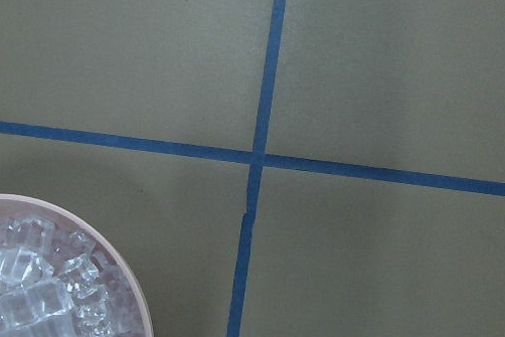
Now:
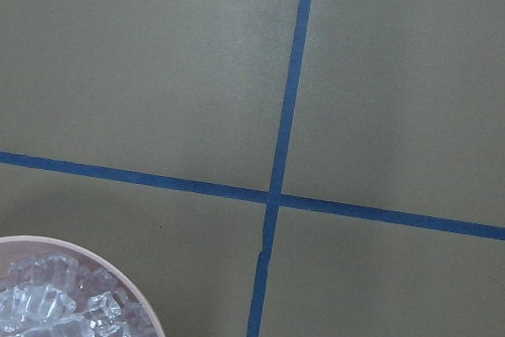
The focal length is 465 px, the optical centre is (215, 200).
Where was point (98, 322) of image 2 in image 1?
[75, 285]
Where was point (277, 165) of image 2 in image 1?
[260, 124]
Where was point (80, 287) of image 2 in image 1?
[57, 250]
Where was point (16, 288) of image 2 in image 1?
out of view
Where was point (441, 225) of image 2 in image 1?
[430, 182]
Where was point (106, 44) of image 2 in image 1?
[81, 4]
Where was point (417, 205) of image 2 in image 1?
[405, 162]
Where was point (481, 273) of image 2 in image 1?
[472, 229]
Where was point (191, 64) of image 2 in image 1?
[169, 22]
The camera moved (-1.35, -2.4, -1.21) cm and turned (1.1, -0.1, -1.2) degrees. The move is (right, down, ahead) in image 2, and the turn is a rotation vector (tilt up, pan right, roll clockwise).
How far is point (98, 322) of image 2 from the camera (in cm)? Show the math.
In image 1: (75, 285)
Lens distortion: small
Corrected for the turn = (75, 285) rotated by (-1.1, 0.1, 1.2) degrees = (74, 291)
Disparity in y = 291 - 322 = -31 px
Pixels from centre = 291 - 200 = 91 px
Depth = (focal length · move down - pixels from centre · move ahead) / disparity = (465 · (-2.4) - 91 · (-1.21)) / (-31) = (-1116 - (-110.11)) / (-31) = -1005.89 / (-31) = 32.4 cm
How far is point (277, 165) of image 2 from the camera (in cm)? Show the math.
In image 1: (260, 124)
Lens distortion: small
Corrected for the turn = (260, 124) rotated by (-1.1, 0.1, 1.2) degrees = (262, 134)
Disparity in y = 134 - 165 = -31 px
Pixels from centre = 134 - 200 = -66 px
Depth = (focal length · move down - pixels from centre · move ahead) / disparity = (465 · (-2.4) - (-66) · (-1.21)) / (-31) = (-1116 - 79.86) / (-31) = -1195.86 / (-31) = 38.6 cm
